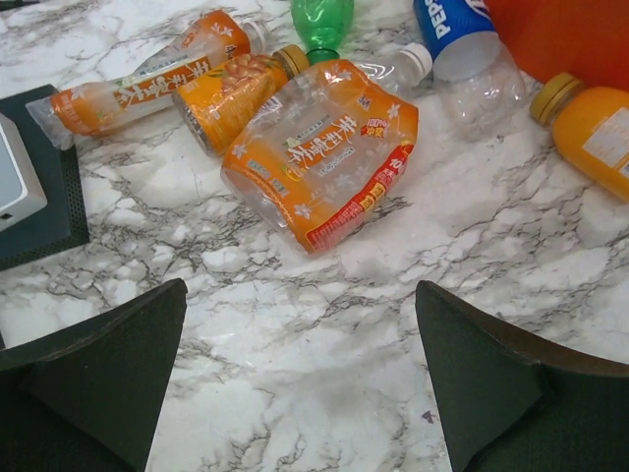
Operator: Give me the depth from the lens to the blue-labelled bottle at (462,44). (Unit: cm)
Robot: 31.5
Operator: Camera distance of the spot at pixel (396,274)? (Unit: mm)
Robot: 318
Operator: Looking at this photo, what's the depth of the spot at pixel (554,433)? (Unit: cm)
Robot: 6.4
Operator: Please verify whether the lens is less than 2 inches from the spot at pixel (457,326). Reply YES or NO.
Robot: NO.
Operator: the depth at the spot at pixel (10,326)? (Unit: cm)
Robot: 32.7
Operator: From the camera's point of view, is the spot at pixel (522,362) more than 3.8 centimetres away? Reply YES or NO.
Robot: YES.
